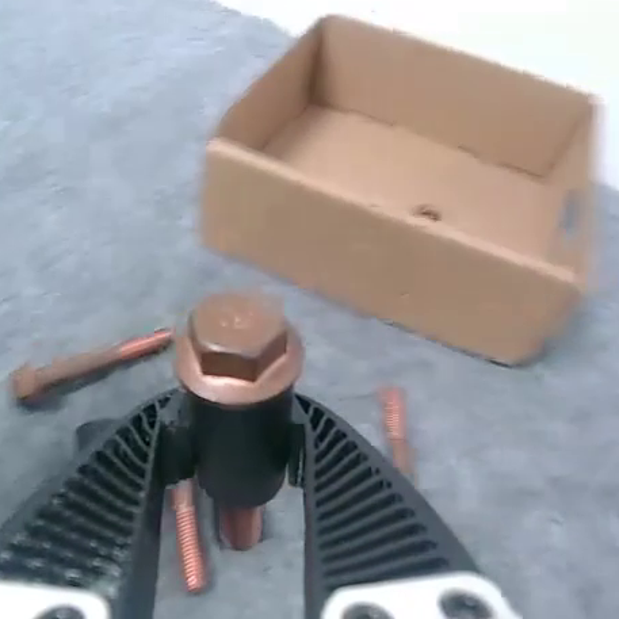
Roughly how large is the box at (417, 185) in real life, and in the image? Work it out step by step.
Physical span ≈ 19.7 cm
Endpoints: (221, 120), (591, 244)
Span in the image = √((591 - 221)² + (244 - 120)²) = 390 px
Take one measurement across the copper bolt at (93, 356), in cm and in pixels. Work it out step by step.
Physical span ≈ 7.3 cm
Endpoints: (12, 387), (168, 329)
Span in the image = √((168 - 12)² + (387 - 329)²) = 166 px
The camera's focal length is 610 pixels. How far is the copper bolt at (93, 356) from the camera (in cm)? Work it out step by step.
Distance = focal length · physical span / span in the image = 610 · 7.3 / 166 = 26.8 cm
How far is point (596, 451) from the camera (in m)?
0.30
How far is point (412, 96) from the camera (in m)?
0.43
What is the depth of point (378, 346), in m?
0.32
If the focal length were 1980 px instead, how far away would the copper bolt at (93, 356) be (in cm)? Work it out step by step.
Distance = focal length · physical span / span in the image = 1980 · 7.3 / 166 = 87.1 cm
